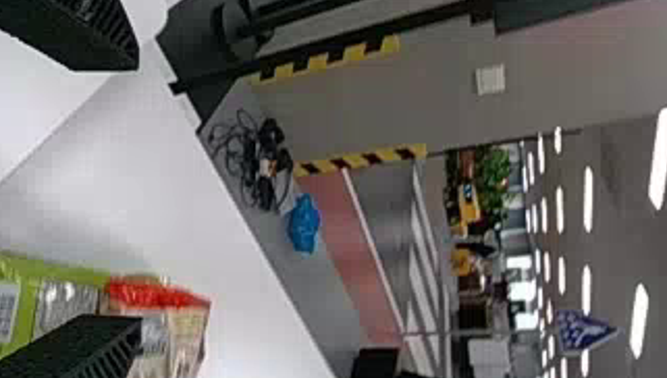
**Question:** How much distance separates the camera from the surface at x=462, y=347? Reply in plain English.
**Answer:** That's 32.9 ft.

**Question:** Of the surface at x=659, y=339 and the green bag located at x=1, y=306, is the latter farther from the camera? Reply YES or NO.
**Answer:** NO

**Question:** Work out which of the worktop located at x=250, y=360 and the surface at x=356, y=370 is closer to the camera. Reply in plain English.
**Answer:** That would be the worktop located at x=250, y=360.

**Question:** Would the surface at x=275, y=34 be farther from the viewpoint than the surface at x=175, y=196? Reply YES or NO.
**Answer:** YES

